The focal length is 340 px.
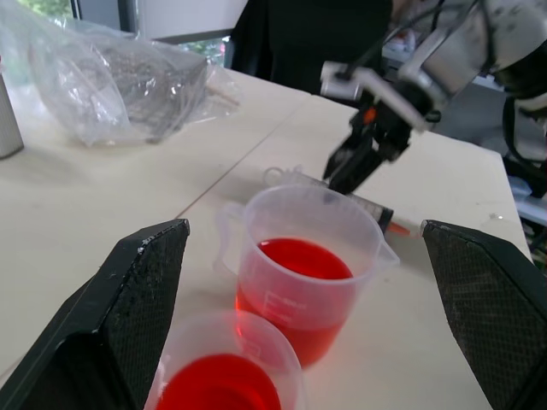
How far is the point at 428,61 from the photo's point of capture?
27.6 cm

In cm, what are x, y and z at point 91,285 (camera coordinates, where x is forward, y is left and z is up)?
(6.2, 3.4, -1.5)

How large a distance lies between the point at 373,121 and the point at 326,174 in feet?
0.23

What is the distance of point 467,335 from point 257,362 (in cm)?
13.4

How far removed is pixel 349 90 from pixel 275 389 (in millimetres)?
241

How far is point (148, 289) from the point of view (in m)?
0.07

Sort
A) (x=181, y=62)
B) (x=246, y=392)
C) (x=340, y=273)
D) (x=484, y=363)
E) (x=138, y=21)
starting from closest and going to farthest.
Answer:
(x=484, y=363)
(x=246, y=392)
(x=340, y=273)
(x=181, y=62)
(x=138, y=21)

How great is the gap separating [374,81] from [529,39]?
121 mm

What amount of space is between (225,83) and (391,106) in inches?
13.55

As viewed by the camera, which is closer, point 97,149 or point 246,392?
point 246,392

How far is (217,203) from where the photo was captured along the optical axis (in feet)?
1.20

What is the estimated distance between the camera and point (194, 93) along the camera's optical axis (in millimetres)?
484

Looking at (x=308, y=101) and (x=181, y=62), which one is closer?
(x=181, y=62)

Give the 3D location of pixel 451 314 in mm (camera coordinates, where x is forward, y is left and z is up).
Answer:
(86, -46, -28)

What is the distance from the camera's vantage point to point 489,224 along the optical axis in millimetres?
422

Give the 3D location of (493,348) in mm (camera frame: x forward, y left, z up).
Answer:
(68, -45, -29)

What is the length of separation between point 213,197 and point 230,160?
8.5 cm

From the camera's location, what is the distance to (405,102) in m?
0.28

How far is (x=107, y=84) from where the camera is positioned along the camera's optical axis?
35.0 centimetres

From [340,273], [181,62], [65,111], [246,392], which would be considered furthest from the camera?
[181,62]

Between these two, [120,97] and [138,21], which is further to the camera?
[138,21]

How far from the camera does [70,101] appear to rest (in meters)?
0.34

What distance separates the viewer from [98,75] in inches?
13.70
